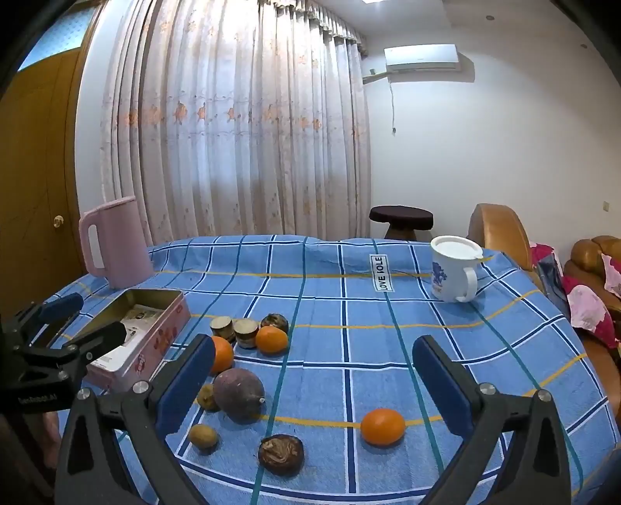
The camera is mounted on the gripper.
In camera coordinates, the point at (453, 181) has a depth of 2.012 metres.
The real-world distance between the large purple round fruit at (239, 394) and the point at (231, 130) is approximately 1.427 metres.
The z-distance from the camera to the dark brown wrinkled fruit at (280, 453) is 0.141 metres.
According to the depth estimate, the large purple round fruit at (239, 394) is 0.185 metres from the camera.
